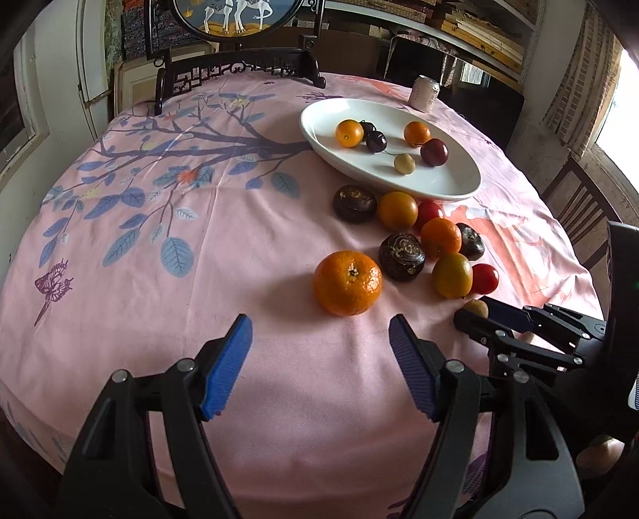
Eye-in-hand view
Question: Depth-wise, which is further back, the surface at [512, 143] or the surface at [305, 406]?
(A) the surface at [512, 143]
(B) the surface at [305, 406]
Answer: A

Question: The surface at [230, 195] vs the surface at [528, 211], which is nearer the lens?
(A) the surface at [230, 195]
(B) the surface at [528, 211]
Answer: A

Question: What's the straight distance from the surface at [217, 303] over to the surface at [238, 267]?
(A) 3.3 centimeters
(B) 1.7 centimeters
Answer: A

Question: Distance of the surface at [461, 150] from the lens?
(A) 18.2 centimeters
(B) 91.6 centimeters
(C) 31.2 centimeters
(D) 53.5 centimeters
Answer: C

